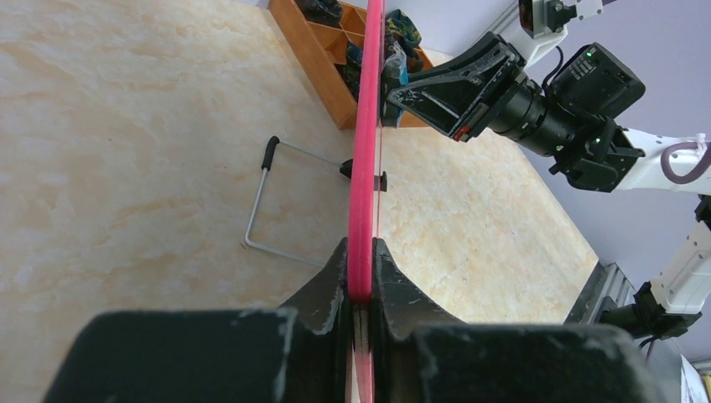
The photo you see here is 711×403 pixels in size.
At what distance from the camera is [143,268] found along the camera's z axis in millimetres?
287

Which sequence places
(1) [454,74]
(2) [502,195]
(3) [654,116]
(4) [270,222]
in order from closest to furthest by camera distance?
(1) [454,74]
(4) [270,222]
(2) [502,195]
(3) [654,116]

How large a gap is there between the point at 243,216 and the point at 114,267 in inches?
4.76

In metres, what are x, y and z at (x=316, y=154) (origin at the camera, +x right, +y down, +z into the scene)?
(-0.060, -0.063, 0.481)

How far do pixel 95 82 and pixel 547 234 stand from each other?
83.8cm

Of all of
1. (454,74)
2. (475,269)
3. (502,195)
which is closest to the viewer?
(454,74)

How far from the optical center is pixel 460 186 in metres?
0.682

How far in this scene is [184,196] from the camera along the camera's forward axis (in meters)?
0.340

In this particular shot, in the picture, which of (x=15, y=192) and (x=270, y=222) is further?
(x=270, y=222)

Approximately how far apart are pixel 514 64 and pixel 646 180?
9.25 inches

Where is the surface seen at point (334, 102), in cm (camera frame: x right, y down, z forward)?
(-3.9, -14.7, 53.5)

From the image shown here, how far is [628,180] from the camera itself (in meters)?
0.420

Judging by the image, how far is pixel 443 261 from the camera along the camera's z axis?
1.736ft

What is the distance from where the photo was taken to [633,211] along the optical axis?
931 millimetres

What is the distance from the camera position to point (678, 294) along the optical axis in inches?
22.97

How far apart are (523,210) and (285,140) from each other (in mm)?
574

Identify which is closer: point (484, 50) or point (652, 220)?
point (484, 50)

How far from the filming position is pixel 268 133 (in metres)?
0.450

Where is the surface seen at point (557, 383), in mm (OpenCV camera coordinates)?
(19, 18, 36)

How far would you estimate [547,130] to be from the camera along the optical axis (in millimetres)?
389

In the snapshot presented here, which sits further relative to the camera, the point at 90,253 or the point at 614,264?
the point at 614,264

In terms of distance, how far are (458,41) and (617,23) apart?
15.17 inches

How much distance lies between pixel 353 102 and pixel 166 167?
267mm
